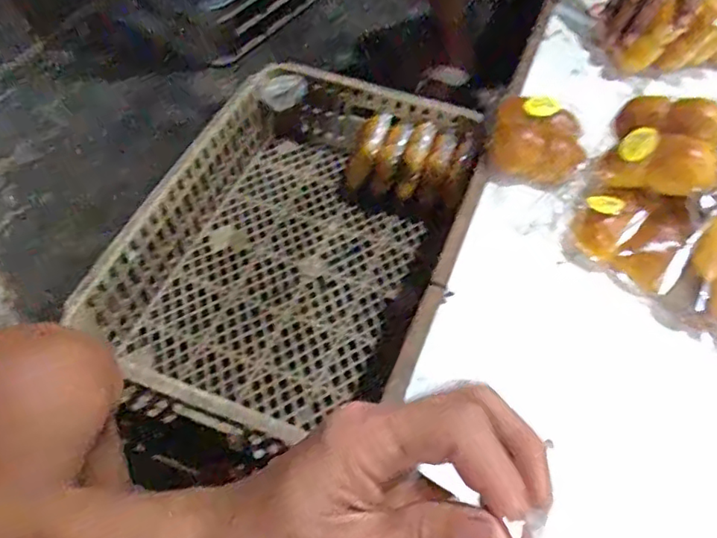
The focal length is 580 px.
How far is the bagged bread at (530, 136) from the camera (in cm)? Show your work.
Edge pixels: (486, 151), (585, 151)
True span ≈ 10.7 cm
Apparent span = 585 - 486 = 99 px
Depth = focal length × true span / apparent span = 580 × 10.7 / 99 = 62.7 cm
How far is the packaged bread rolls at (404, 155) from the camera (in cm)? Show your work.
Edge pixels: (352, 148), (471, 172)
True span ≈ 19.6 cm
Apparent span = √((471 - 352)² + (172 - 148)²) = 121 px
Depth = focal length × true span / apparent span = 580 × 19.6 / 121 = 94.0 cm
